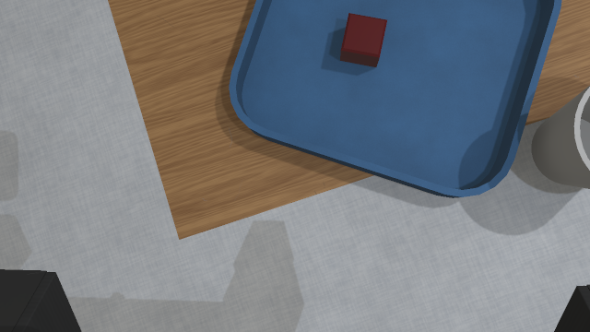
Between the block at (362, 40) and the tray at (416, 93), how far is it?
5.7 cm
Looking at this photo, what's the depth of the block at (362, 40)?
33.4 cm
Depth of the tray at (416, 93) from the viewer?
35.5 cm
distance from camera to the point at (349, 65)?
36.1 cm
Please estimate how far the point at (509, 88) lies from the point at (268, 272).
21.4 cm
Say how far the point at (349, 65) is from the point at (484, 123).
10.3 cm
